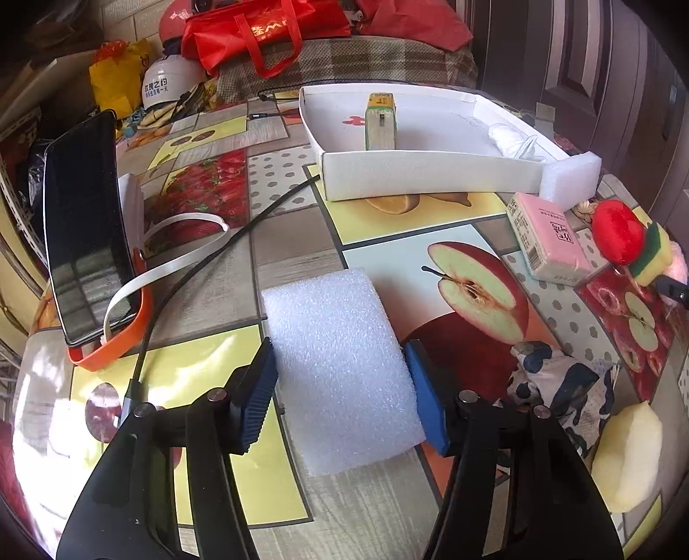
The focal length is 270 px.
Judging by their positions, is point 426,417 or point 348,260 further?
point 348,260

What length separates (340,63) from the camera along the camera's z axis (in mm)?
492

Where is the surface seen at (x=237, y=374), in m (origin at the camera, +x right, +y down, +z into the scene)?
(-0.038, 0.033, 0.086)

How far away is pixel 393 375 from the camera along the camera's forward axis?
10.0 centimetres

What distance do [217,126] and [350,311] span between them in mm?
406

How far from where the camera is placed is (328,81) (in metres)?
0.522

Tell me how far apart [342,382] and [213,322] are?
8.1 cm

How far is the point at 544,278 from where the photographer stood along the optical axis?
0.460ft

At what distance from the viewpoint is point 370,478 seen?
90mm

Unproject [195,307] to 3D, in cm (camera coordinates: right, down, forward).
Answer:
(-8.7, 1.4, 14.1)

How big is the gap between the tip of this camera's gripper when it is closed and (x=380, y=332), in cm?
3.0

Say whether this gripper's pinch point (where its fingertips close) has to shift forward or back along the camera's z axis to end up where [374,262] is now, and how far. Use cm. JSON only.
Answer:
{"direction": "forward", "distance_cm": 2.7}

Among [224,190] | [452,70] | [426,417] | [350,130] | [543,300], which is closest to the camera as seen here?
[426,417]

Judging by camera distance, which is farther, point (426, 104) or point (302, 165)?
point (426, 104)

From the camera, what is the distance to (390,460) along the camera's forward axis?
0.309 ft

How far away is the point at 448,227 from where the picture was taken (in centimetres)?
17.5

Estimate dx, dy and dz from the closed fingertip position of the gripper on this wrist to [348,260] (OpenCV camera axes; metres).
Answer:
(0.004, -0.048, 0.028)

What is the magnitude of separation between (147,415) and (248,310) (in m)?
0.085

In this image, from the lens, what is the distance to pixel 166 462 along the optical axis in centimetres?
5.3

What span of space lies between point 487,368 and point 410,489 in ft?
0.228

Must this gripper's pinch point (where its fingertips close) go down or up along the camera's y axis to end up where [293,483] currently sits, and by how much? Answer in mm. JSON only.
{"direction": "down", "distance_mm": 50}

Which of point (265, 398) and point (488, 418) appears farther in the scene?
point (265, 398)

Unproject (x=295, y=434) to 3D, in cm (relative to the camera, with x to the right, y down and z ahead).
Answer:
(-1.8, 6.0, 9.2)

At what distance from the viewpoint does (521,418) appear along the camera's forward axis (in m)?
0.060

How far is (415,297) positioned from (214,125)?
0.425 metres

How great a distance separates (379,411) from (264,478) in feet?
0.196

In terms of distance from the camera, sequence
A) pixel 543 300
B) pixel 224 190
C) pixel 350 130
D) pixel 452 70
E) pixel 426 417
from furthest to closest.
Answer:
pixel 452 70, pixel 350 130, pixel 224 190, pixel 543 300, pixel 426 417
